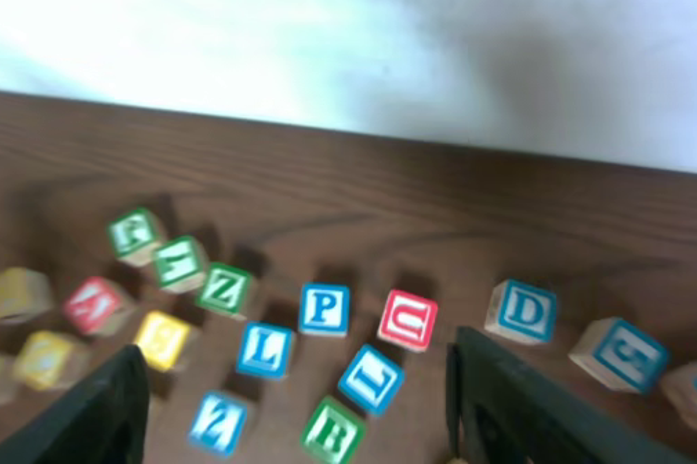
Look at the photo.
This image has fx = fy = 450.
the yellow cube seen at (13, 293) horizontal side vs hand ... Left
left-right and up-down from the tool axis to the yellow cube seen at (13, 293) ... 8 in left and 5 in down
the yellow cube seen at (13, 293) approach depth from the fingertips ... 8 in
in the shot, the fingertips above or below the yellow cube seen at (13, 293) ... Below
